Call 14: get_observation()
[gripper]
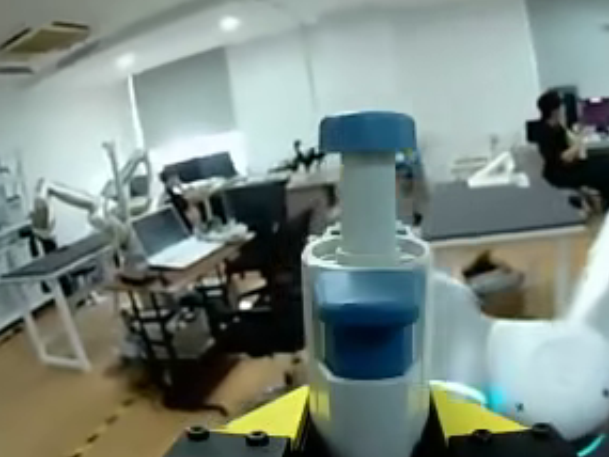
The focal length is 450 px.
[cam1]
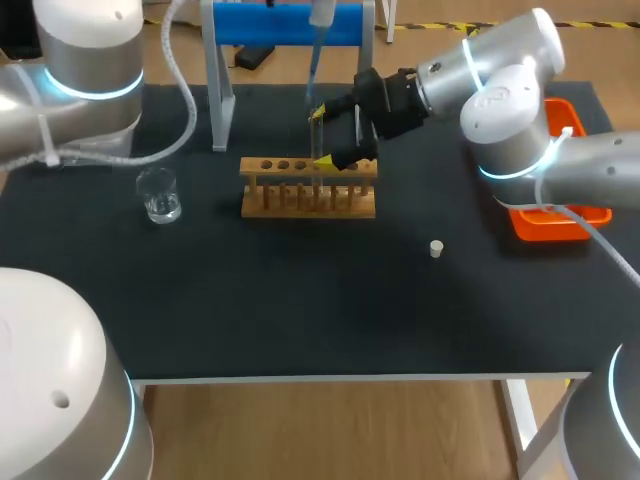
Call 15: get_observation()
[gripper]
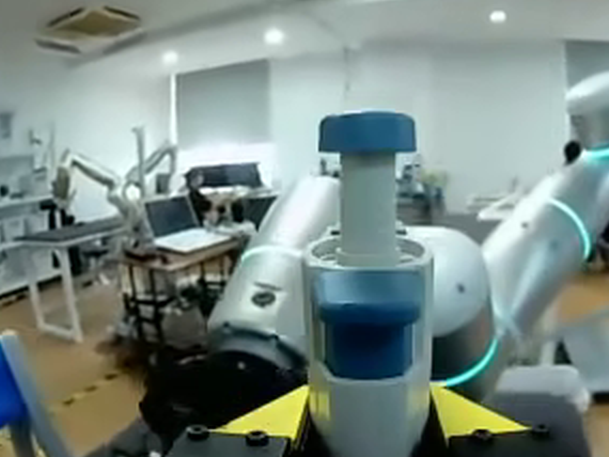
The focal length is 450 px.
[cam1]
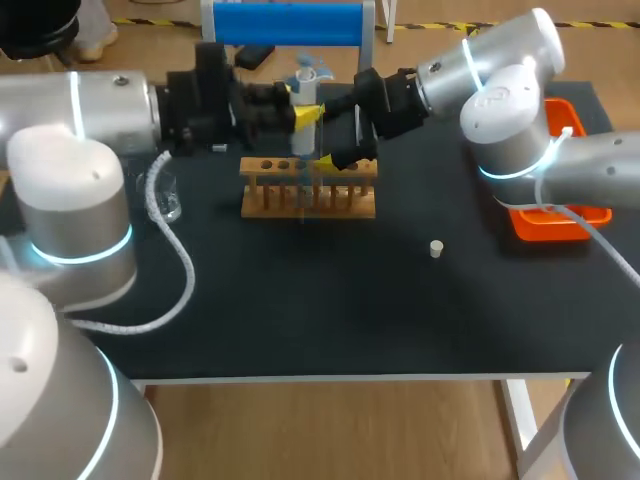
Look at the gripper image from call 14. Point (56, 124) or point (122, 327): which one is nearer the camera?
Point (122, 327).

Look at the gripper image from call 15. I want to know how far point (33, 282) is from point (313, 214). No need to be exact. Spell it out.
Three hundred forty-two centimetres.

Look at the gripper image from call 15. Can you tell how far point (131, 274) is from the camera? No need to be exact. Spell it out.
Two hundred sixteen centimetres.

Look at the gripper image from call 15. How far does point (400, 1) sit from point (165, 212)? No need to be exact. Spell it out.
Two hundred seventy-two centimetres.

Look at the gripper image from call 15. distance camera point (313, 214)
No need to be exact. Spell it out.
Thirty-eight centimetres.

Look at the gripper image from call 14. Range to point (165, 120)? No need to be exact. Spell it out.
Five hundred ninety-seven centimetres.

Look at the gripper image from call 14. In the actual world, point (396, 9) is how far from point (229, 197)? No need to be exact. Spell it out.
Two hundred eighty-six centimetres.

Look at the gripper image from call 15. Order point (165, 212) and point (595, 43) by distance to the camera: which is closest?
Point (165, 212).

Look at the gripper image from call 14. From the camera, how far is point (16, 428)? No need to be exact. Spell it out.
Two hundred sixteen centimetres.

